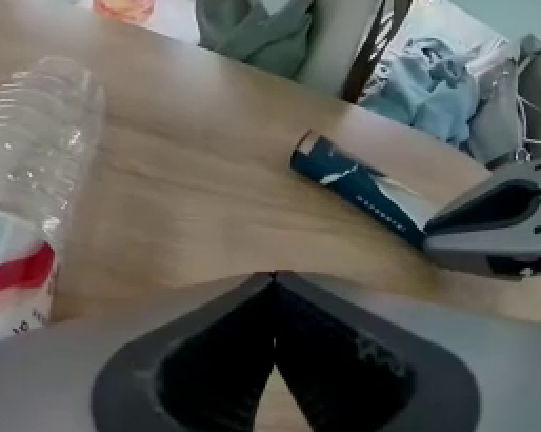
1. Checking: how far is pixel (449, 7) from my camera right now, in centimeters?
Roughly 50.1 centimeters from the viewpoint.
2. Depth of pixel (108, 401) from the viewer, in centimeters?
It's about 5.6 centimeters away.
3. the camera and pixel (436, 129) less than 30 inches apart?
Yes.
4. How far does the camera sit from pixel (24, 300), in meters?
0.095 meters, roughly.
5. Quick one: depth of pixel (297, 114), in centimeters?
The camera is 31.9 centimeters from pixel (297, 114).
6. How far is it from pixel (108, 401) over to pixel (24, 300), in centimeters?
About 6.5 centimeters apart.
